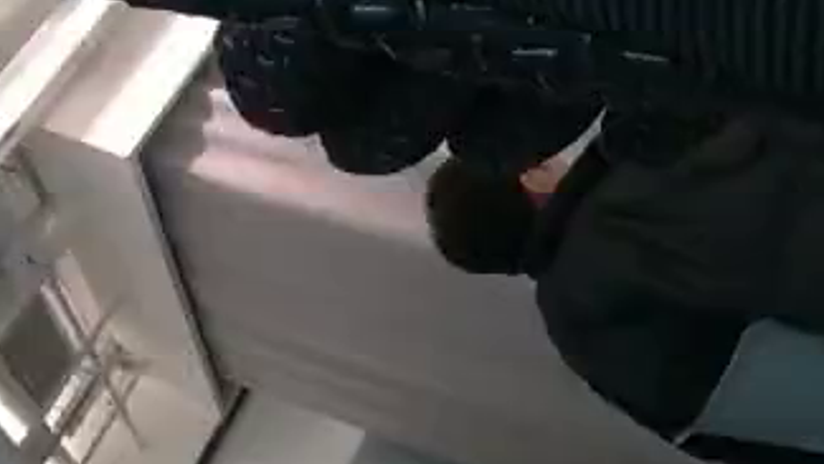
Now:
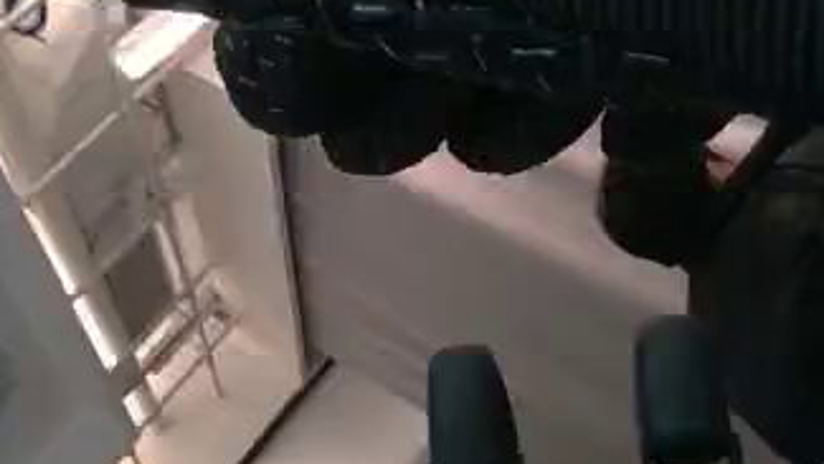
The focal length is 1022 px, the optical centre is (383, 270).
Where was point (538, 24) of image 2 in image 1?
on the gripper
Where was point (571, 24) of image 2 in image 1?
on the gripper
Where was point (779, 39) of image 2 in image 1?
on the gripper
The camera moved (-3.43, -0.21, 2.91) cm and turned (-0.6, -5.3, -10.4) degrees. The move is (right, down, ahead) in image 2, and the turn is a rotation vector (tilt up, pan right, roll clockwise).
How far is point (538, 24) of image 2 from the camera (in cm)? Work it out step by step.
Same point in image 1: it moves with the camera, so can't triangulate
Estimated depth ≈ 6.8 cm
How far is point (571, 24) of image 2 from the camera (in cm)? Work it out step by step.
Same point in image 1: it moves with the camera, so can't triangulate
Estimated depth ≈ 6.7 cm
